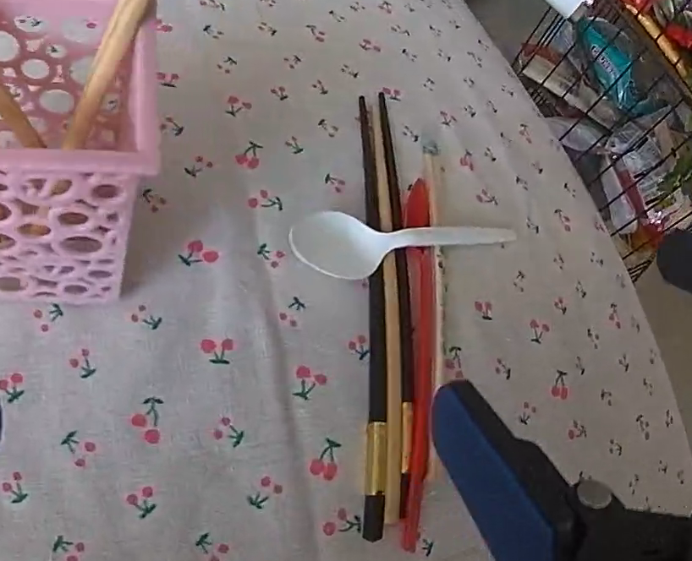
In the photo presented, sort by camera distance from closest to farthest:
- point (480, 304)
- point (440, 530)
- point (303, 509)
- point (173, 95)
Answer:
point (303, 509), point (440, 530), point (173, 95), point (480, 304)

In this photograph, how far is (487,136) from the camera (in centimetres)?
35.9

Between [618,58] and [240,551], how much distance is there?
1.746 feet

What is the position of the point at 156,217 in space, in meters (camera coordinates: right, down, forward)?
(-0.085, -0.028, 0.222)

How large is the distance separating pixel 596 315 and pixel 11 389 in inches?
13.34

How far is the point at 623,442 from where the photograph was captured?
0.289 meters

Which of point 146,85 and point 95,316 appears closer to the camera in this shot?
point 146,85

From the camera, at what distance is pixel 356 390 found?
231 millimetres

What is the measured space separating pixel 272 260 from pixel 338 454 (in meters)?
0.093

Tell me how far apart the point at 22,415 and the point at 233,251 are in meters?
0.117

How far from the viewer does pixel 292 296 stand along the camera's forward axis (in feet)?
0.777

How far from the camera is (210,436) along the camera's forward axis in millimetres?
194

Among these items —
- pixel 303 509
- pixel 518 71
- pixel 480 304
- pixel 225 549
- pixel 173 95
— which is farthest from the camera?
pixel 518 71

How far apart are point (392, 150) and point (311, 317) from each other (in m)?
0.124

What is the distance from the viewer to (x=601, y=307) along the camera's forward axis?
331 millimetres

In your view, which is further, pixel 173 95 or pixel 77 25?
pixel 173 95

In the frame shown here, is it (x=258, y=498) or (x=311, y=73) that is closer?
(x=258, y=498)

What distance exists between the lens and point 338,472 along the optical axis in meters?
0.211

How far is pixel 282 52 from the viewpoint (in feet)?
1.002

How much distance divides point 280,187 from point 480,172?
148mm

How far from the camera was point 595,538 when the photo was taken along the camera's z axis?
6.7 cm

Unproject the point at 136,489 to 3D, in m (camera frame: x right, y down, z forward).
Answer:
(-0.074, 0.080, 0.172)

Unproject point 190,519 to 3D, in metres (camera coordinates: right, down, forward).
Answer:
(-0.054, 0.092, 0.177)
